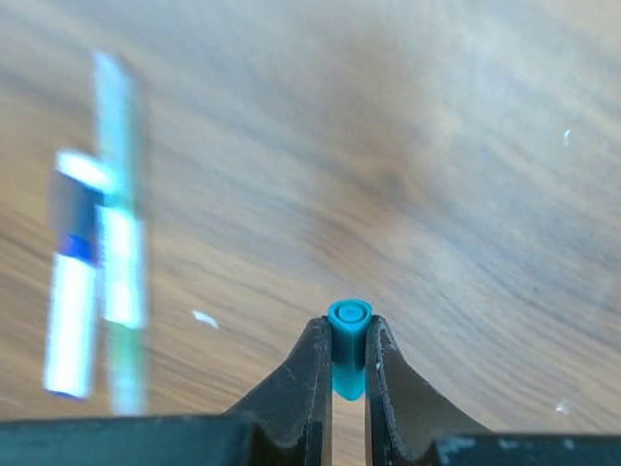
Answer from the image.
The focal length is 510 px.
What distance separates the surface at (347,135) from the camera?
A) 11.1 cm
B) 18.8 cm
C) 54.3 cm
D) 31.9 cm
B)
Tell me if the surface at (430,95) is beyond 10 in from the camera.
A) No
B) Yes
A)
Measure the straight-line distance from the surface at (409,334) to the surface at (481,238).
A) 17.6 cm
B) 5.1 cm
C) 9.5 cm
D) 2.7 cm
B)
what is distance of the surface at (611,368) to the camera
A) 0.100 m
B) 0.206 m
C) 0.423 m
B)
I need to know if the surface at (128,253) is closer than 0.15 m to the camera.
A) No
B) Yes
A)
